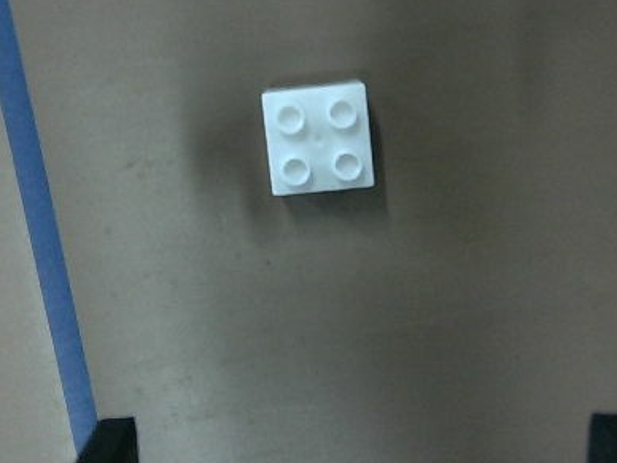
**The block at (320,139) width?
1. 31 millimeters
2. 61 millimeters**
1. 31 millimeters

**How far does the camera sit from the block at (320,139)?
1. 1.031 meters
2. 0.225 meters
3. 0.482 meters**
2. 0.225 meters

